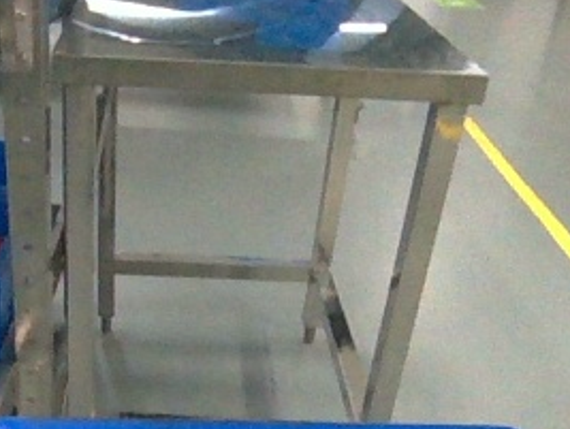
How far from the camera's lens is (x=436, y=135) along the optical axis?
1188 mm

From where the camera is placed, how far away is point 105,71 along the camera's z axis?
1090 mm

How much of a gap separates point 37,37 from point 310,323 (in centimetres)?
119.1

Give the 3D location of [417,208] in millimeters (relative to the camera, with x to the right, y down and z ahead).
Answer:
(178, -6, 1240)

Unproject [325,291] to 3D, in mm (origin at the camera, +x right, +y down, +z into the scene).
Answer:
(83, 166, 1867)

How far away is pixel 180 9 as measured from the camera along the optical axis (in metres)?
1.39

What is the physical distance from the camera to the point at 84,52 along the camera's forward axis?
1096mm

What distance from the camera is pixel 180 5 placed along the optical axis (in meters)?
1.42

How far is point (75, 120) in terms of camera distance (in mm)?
1127

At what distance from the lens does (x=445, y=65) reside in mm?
1183

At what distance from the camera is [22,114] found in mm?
1030

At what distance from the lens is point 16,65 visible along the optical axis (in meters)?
1.00

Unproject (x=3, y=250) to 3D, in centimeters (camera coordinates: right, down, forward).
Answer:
(-40.6, 5.1, 120.9)
